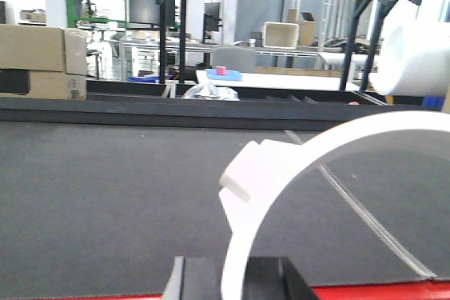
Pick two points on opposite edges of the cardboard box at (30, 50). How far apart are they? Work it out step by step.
Real span ≈ 11.8 cm
Endpoints: (30, 69), (32, 28)
Apparent span = √((32 − 30)² + (69 − 28)²) = 41 px
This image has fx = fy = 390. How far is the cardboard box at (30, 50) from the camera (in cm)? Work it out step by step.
Depth = focal length × real span / apparent span = 390 × 11.8 / 41 = 112.2 cm
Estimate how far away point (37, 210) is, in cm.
75.0
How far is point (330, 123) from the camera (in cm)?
133.6
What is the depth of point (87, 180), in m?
0.884
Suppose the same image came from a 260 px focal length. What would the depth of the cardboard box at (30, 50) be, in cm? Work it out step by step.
Depth = focal length × real span / apparent span = 260 × 11.8 / 41 = 74.8 cm
